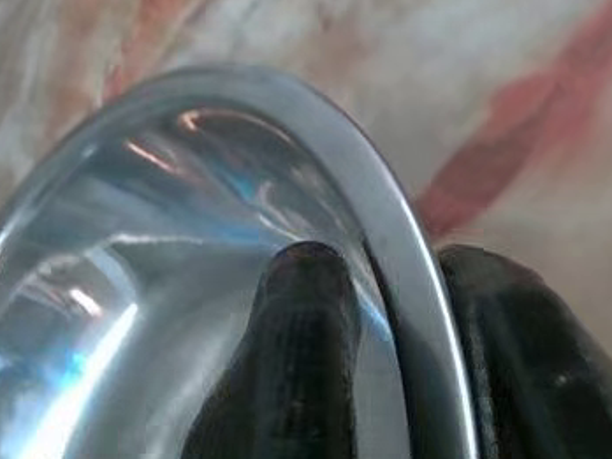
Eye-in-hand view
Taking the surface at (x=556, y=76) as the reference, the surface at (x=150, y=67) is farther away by five inches.
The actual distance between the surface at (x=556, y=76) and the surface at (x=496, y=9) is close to one inch.
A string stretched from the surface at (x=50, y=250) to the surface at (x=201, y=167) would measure two inches.
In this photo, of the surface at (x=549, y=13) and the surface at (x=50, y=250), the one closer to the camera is the surface at (x=549, y=13).
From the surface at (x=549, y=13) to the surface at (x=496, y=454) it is four inches.
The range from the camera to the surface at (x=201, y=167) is six inches.
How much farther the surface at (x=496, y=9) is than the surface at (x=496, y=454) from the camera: three inches.
